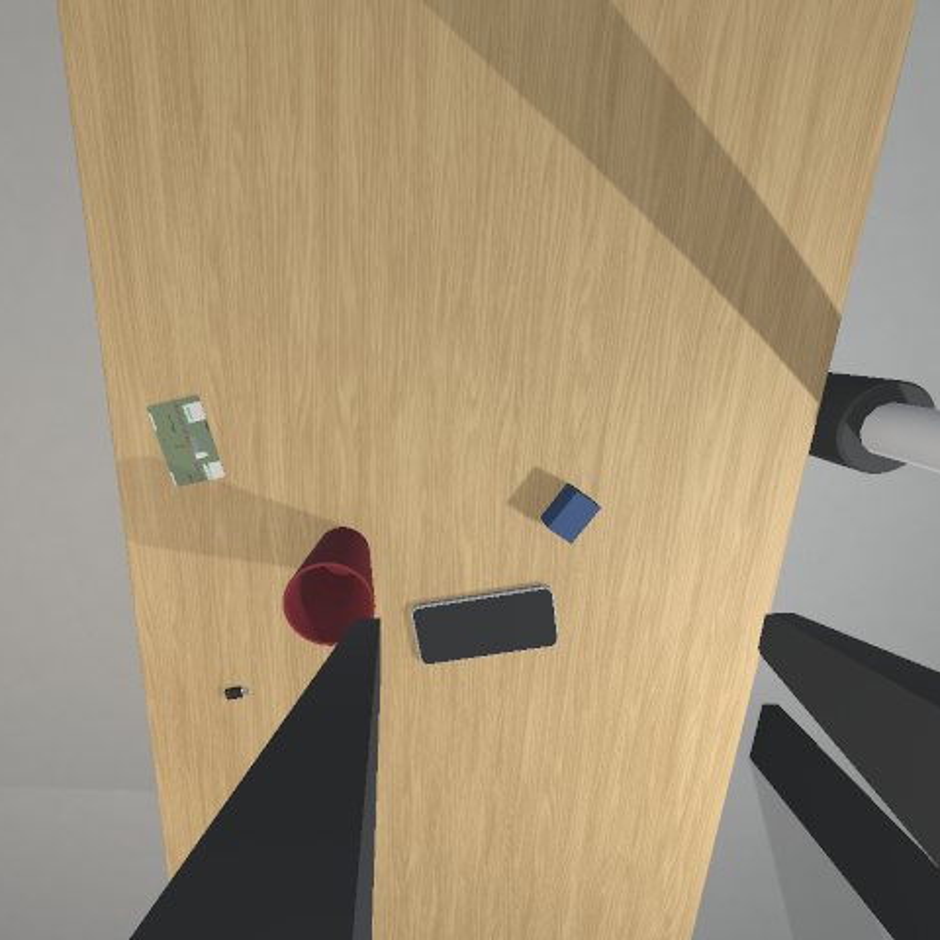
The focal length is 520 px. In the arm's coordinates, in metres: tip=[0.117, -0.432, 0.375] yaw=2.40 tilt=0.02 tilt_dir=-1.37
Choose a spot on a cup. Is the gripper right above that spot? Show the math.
Cup: pixel (331, 588)
Spot straight below the gripper: (443, 396)
Error right in the image: about -0.115 m
Error up in the image: about -0.190 m
Image right, in the arm's axes = (cos(yaw), sin(yaw)) = (cos(2.40), sin(2.40)) = (-0.737, 0.675)
Image up, in the arm's axes = (-sin(yaw), cos(yaw)) = (-0.675, -0.737)
Move = error right * image right + error up * image up = -0.115 * (-0.737, 0.675) + (-0.190) * (-0.675, -0.737) = (0.213, 0.062) m
New position = tip + move = (0.117, -0.432) + (0.213, 0.062) = (0.330, -0.370) m
Length of the move = sqrt(0.213^2 + 0.062^2) = 0.222 m
Lined up (within 0.02 m)? 0.222 >= 0.02, so no
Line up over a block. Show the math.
Block: pixel (570, 514)
Spot straight below the gripper: (443, 396)
Error right in the image: about 0.123 m
Error up in the image: about -0.112 m
Image right, in the arm's axes = (cos(yaw), sin(yaw)) = (cos(2.40), sin(2.40)) = (-0.737, 0.675)
Image up, in the arm's axes = (-sin(yaw), cos(yaw)) = (-0.675, -0.737)
Move = error right * image right + error up * image up = 0.123 * (-0.737, 0.675) + (-0.112) * (-0.675, -0.737) = (-0.015, 0.166) m
New position = tip + move = (0.117, -0.432) + (-0.015, 0.166) = (0.102, -0.266) m
Length of the move = sqrt((-0.015)^2 + 0.166^2) = 0.167 m
Lined up to begin with (within 0.02 m)? 0.167 >= 0.02, so no
